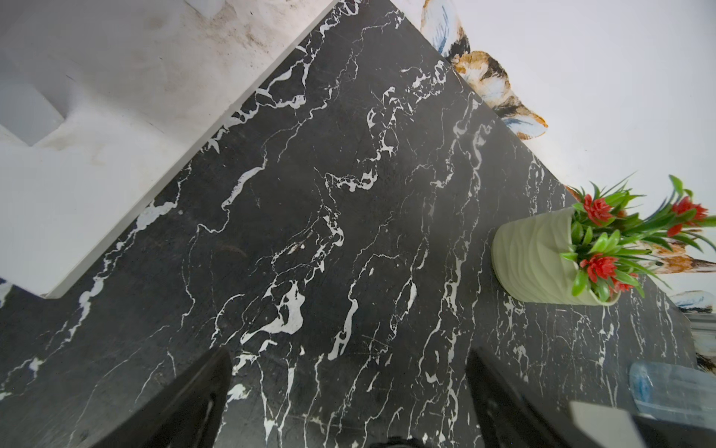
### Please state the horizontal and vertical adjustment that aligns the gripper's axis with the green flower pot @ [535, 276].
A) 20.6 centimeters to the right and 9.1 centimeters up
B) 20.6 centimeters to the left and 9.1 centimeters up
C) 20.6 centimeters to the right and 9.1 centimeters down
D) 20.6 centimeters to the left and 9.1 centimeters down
C)

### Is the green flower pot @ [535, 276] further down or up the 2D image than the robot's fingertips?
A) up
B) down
A)

